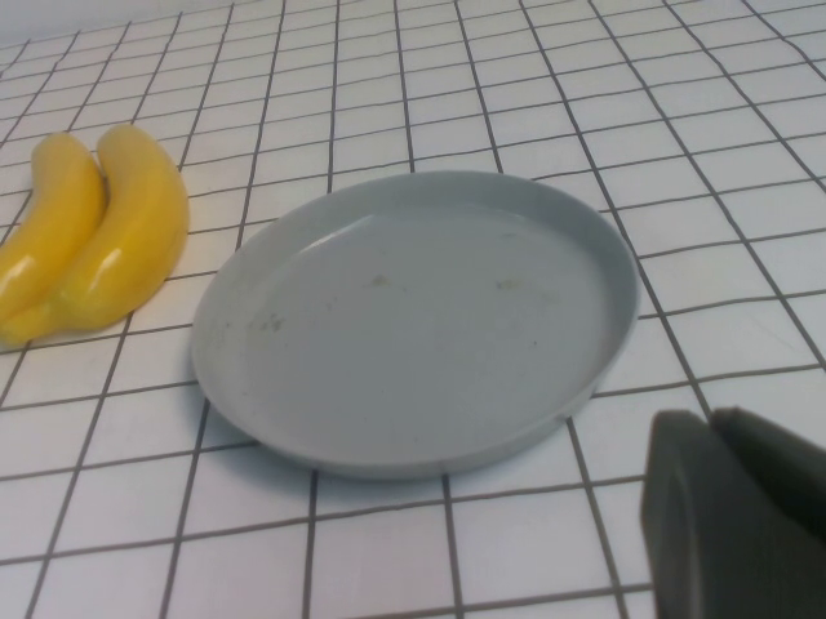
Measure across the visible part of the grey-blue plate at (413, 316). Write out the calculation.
Real span ≈ 19.1 cm
Edges: (194, 324), (633, 324)
Span in the image = 633 - 194 = 439 px
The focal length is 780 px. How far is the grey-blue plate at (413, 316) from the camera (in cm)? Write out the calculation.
Distance from the camera = focal length × real span / span in the image = 780 × 19.1 / 439 = 33.9 cm
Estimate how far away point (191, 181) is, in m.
0.495
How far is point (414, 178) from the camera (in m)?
0.420
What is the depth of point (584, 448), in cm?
28.8
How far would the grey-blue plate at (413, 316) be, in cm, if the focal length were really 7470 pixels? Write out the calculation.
Distance from the camera = focal length × real span / span in the image = 7470 × 19.1 / 439 = 325.0 cm
